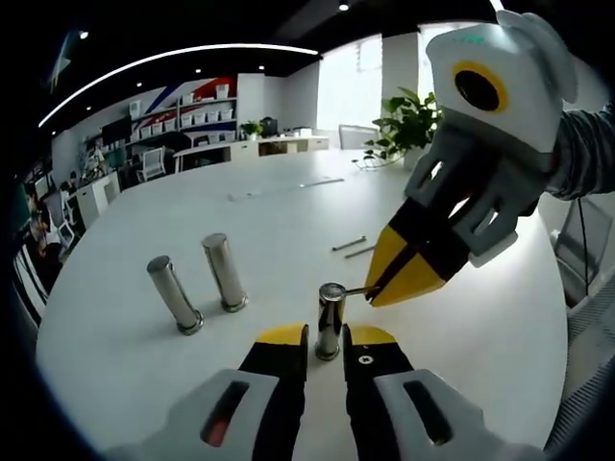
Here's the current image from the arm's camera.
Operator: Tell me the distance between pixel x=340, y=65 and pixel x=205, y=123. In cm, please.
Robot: They're about 327.7 centimetres apart.
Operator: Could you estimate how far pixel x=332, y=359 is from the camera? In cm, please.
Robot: Its depth is about 12.1 centimetres.
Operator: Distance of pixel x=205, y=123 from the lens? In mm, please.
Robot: Maybe 3711 millimetres.
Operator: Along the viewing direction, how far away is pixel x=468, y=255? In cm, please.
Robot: It's about 8.6 centimetres away.
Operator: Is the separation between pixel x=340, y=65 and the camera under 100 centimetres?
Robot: No.
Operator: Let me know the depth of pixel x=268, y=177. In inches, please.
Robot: Roughly 21.6 inches.
